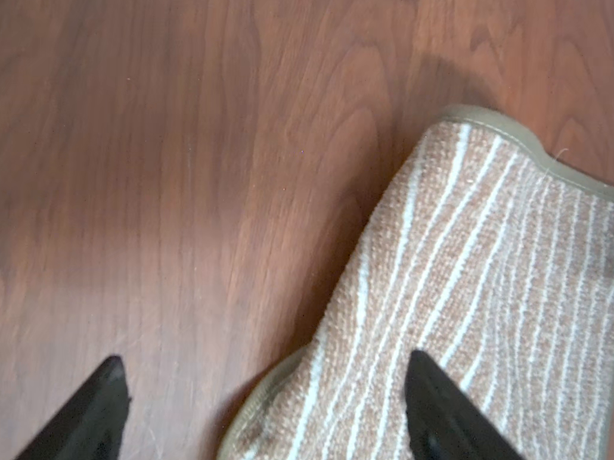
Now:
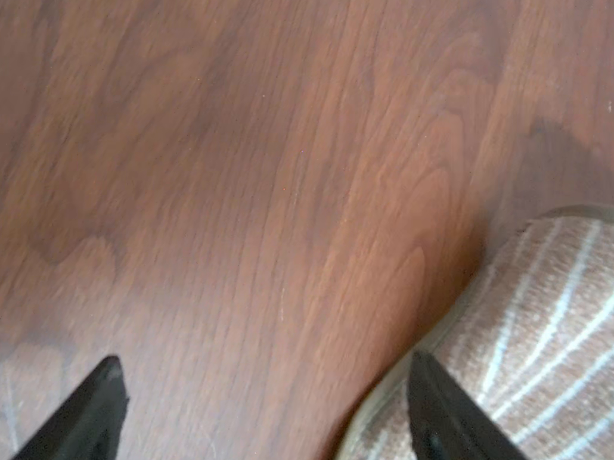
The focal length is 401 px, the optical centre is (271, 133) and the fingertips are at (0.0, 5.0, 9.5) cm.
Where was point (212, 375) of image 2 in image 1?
[133, 364]
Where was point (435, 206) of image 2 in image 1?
[362, 150]
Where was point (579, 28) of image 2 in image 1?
out of view
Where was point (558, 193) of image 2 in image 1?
[521, 104]
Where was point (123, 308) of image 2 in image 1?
[21, 317]
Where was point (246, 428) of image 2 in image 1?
[183, 408]
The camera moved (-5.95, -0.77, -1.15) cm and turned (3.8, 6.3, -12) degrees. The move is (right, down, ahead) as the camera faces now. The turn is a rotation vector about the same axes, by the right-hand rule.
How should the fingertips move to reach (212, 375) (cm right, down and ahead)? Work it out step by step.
In image 1: (133, 364)
Lens distortion: small
Without the rotation = (133, 364) rotated by (-3.8, -6.3, 12) degrees = (21, 372)
Disparity in x = 21 - 212 = -191 px
Pixels from centre = 21 - 271 = -250 px
Depth = (focal length × move right - pixels from centre × move ahead) / disparity = (401 × (-5.95) - (-250) × (-1.15)) / (-191) = (-2385.95 - 287.5) / (-191) = -2673.45 / (-191) = 14.0 cm
Right of the camera ≈ -2.0 cm
Down from the camera ≈ 7.9 cm
Offset = (right, down, depth) - fingertips = (-2.0, 7.9, 14.0) - (0.0, 5.0, 9.5) = (-2.0, 2.9, 4.5) cm
Between the fingers? no
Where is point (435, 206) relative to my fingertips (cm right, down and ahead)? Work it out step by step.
In image 1: (362, 150)
Lens distortion: small
Without the rotation = (362, 150) rotated by (-3.8, -6.3, 12) degrees = (309, 190)
Disparity in x = 309 - 435 = -126 px
Pixels from centre = 309 - 271 = 38 px
Depth = (focal length × move right - pixels from centre × move ahead) / disparity = (401 × (-5.95) - 38 × (-1.15)) / (-126) = (-2385.95 - (-43.7)) / (-126) = -2342.25 / (-126) = 18.6 cm
Right of the camera ≈ 7.7 cm
Down from the camera ≈ 3.2 cm
Offset = (right, down, depth) - fingertips = (7.7, 3.2, 18.6) - (0.0, 5.0, 9.5) = (7.7, -1.8, 9.1) cm
Between the fingers? no
